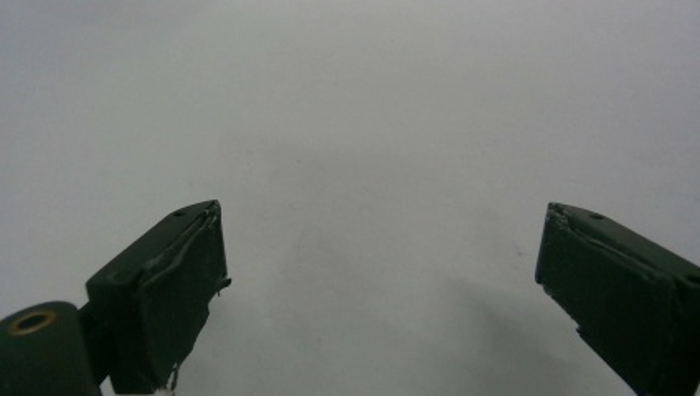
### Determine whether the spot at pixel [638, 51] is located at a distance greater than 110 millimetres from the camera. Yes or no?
yes

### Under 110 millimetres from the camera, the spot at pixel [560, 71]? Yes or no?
no

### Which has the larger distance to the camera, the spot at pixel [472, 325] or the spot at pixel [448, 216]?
the spot at pixel [448, 216]

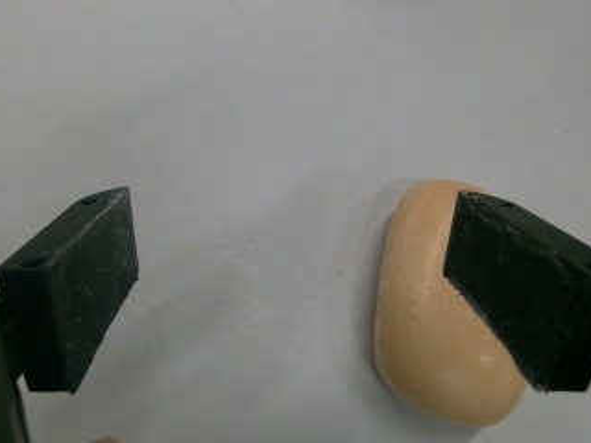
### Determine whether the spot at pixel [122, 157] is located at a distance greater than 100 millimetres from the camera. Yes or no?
yes

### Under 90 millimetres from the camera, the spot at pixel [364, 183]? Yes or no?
no

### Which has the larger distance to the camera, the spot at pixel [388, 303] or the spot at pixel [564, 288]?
the spot at pixel [388, 303]

